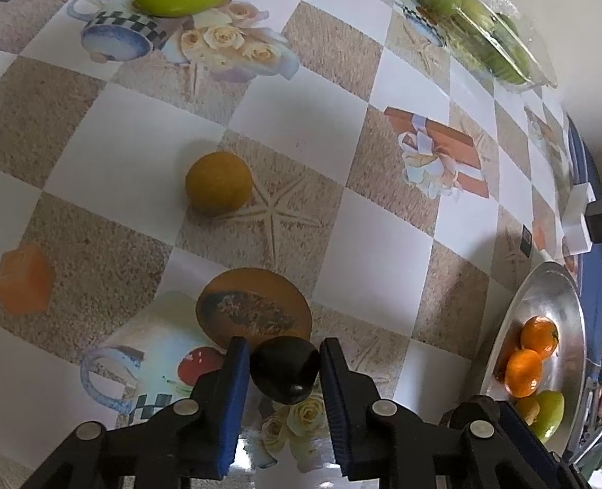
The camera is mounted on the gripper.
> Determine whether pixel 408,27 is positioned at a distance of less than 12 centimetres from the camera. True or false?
False
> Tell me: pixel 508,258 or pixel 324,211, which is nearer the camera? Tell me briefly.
Between pixel 508,258 and pixel 324,211, the one that comes first in depth is pixel 324,211.
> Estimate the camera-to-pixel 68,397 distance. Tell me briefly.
Pixel 68,397 sits 9.7 centimetres from the camera.
